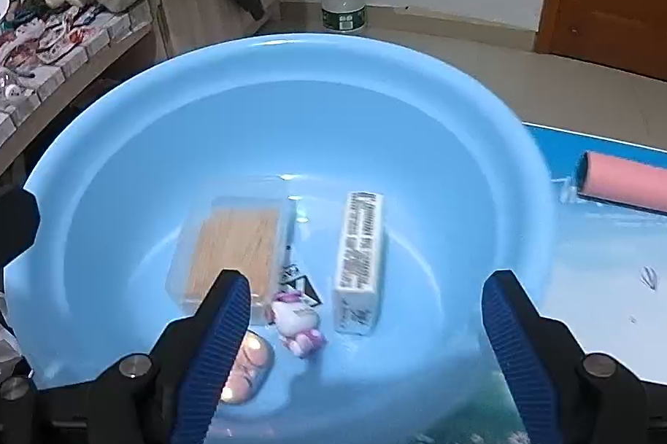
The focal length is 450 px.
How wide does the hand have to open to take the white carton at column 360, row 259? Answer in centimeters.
2.2
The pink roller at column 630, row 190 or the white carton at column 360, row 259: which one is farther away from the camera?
pink roller
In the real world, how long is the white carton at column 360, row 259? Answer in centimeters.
7.6
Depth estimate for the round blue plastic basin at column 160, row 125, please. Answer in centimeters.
26.2
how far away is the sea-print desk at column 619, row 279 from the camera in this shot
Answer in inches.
9.9
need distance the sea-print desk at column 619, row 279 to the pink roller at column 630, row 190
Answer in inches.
2.8
